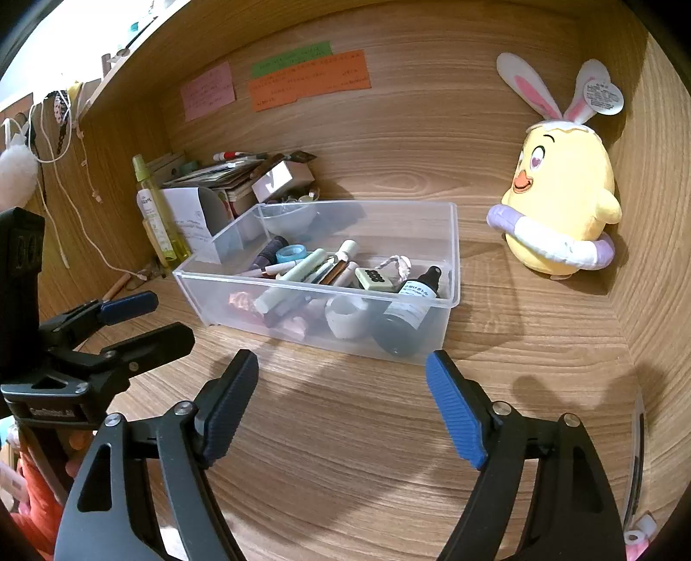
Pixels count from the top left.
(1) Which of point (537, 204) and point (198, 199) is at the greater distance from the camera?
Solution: Point (198, 199)
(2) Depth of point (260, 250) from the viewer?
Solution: 35.4 cm
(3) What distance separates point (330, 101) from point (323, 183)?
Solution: 14.1 cm
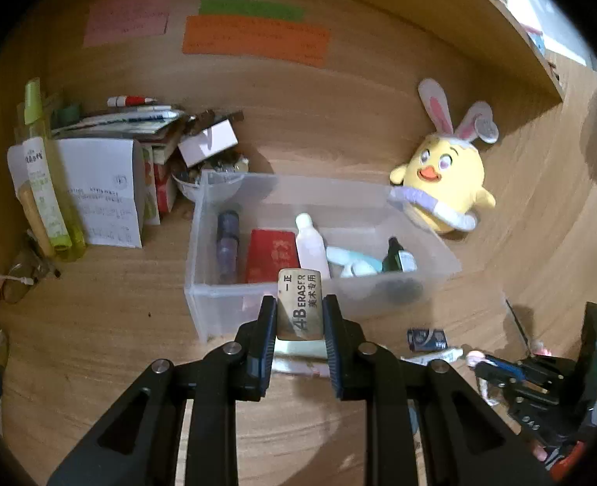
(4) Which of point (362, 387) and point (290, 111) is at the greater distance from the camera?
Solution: Point (290, 111)
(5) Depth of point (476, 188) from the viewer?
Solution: 30.4 cm
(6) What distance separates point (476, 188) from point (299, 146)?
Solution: 30.3 cm
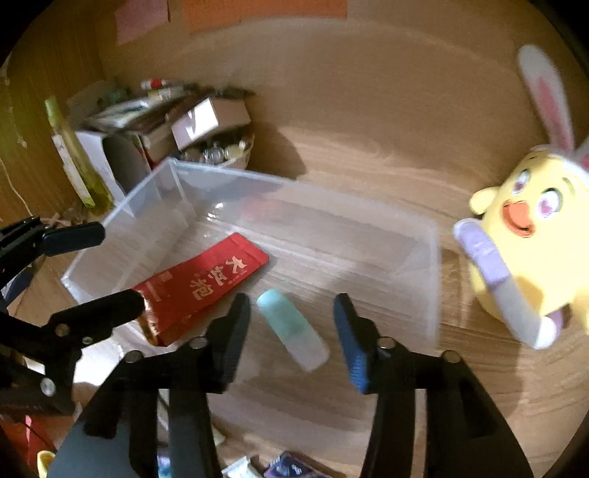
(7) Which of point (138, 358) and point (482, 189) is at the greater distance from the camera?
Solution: Point (482, 189)
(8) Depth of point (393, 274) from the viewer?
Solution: 20.1 cm
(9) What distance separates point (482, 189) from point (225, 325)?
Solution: 30.6 cm
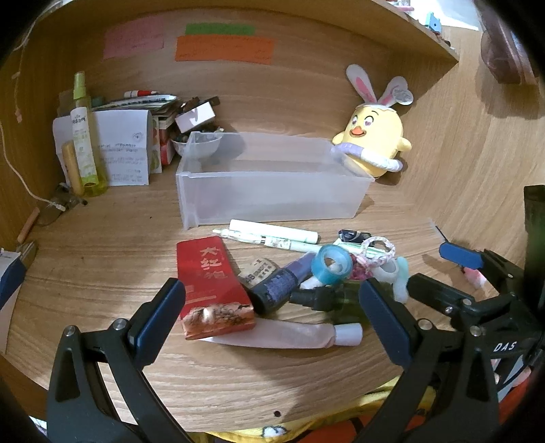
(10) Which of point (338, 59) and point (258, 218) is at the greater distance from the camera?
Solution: Point (338, 59)
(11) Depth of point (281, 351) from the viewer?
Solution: 15.0 cm
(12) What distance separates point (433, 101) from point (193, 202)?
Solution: 50.5 cm
